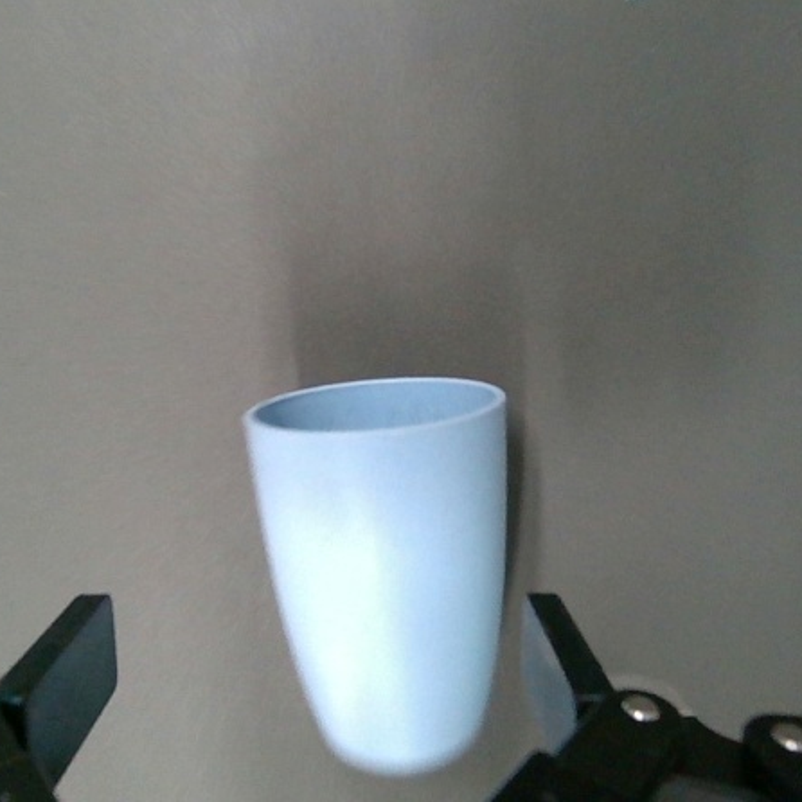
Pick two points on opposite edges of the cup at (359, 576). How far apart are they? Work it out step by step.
True size ≈ 7.0 cm
Edge pixels: (273, 579), (503, 573)
Apparent size = sqrt((503 - 273)^2 + (579 - 573)^2) = 230 px
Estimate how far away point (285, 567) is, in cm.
20.3
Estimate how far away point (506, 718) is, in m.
0.26
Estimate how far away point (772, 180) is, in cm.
24.5
